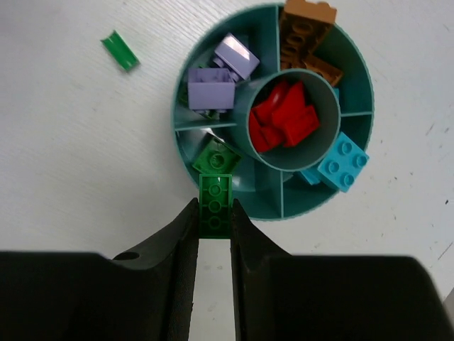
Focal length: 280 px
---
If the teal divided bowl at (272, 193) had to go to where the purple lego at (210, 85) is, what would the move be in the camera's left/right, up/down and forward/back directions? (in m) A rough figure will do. left by 0.05 metres / up by 0.08 metres / back by 0.04 metres
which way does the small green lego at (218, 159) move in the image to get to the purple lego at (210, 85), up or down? up
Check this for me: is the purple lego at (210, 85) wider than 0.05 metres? no
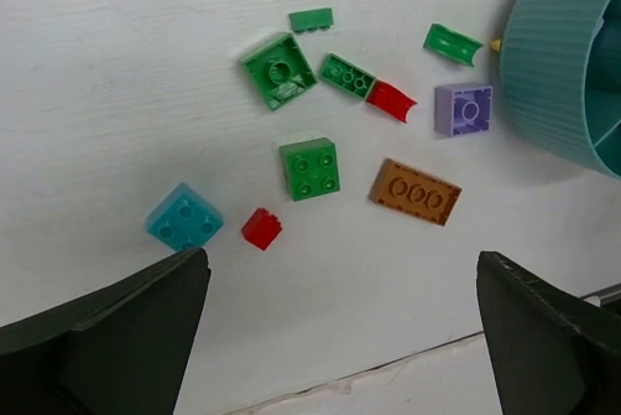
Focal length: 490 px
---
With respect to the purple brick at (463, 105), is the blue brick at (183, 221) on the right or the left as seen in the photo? left
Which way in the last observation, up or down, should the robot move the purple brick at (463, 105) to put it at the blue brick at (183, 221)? down
